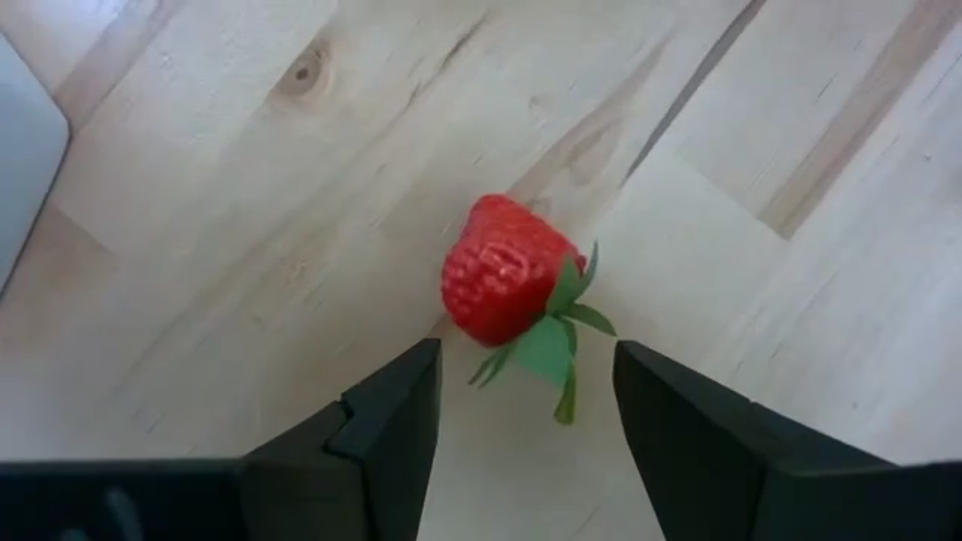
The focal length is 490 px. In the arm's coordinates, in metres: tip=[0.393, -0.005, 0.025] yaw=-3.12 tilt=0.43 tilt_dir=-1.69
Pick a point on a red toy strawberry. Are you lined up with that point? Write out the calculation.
Red toy strawberry: pixel (508, 286)
Where the gripper would land: (520, 354)
Error right in the picture ≈ -0.006 m
Error up in the picture ≈ 0.016 m
Picture right, in the arm's axes = (cos(yaw), sin(yaw)) = (cos(-3.12), sin(-3.12)) = (-1.000, -0.022)
Picture up, in the arm's axes = (-sin(yaw), cos(yaw)) = (0.022, -1.000)
Move = error right · picture right + error up · picture up = -0.006 · (-1.000, -0.022) + 0.016 · (0.022, -1.000) = (0.006, -0.016) m
Target = tip + move = (0.393, -0.005) + (0.006, -0.016) = (0.399, -0.021) m
Length of the move = √(0.006² + (-0.016)²) = 0.017 m
Lined up (within 0.02 m)? 0.017 < 0.02, so yes
